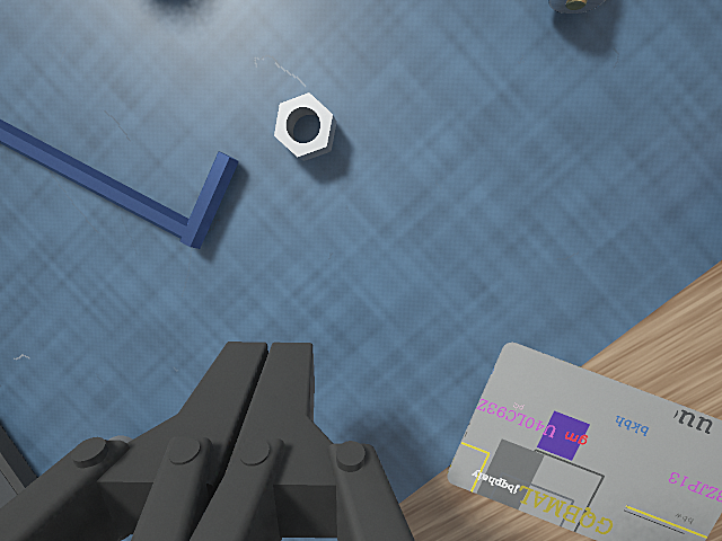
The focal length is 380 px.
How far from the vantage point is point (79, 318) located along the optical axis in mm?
136

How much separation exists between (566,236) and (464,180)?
36 mm

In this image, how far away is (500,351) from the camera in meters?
0.125

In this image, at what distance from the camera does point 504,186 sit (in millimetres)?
118

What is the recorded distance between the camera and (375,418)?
0.131 meters

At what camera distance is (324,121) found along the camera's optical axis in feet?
0.365

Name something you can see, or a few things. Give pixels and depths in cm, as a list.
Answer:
- nut (291, 117): 11.5 cm
- card (591, 452): 12.6 cm
- hex key (125, 194): 12.1 cm

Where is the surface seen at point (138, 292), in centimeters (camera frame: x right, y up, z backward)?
(-7.7, -0.8, -13.2)

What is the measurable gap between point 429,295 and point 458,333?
0.051 feet

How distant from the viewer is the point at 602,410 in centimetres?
12.3

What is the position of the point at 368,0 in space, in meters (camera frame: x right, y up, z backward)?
(0.002, 0.081, -0.114)

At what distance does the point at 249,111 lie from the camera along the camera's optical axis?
0.121 meters

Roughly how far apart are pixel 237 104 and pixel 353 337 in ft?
0.276

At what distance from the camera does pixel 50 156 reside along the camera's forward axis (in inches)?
4.80

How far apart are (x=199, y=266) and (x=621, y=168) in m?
0.137
